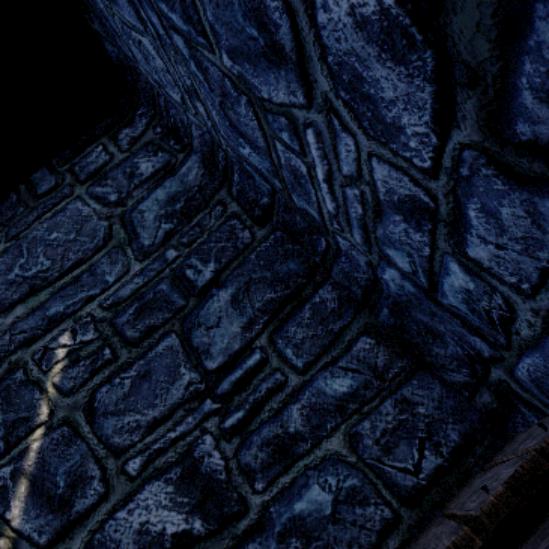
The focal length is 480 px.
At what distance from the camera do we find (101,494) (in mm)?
3590

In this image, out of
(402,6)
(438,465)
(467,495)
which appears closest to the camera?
(402,6)

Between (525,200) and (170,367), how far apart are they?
3.03 meters

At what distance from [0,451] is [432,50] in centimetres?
420

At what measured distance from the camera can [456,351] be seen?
3016 millimetres

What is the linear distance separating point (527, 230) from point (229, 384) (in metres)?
2.62

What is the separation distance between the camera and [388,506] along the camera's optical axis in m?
3.19

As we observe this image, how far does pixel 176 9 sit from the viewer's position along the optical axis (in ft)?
8.06

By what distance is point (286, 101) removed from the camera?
2216mm

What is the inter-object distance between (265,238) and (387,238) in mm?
1655

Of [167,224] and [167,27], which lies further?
[167,224]

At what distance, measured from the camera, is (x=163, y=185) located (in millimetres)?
4586

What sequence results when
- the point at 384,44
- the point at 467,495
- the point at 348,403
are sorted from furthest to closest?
the point at 348,403
the point at 467,495
the point at 384,44

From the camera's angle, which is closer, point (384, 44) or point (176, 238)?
point (384, 44)

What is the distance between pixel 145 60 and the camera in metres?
4.00

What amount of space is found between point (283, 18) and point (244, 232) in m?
2.56

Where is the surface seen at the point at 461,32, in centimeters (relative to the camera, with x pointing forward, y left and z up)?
(110, -44, 57)

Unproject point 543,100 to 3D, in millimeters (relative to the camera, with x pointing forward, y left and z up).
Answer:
(1075, -603, 396)

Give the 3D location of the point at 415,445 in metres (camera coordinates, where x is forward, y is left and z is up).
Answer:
(3.28, -0.89, -1.06)

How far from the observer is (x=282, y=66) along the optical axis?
198 cm

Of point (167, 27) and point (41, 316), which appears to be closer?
point (167, 27)

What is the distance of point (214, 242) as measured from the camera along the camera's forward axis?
13.8ft

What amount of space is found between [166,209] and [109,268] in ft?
2.45
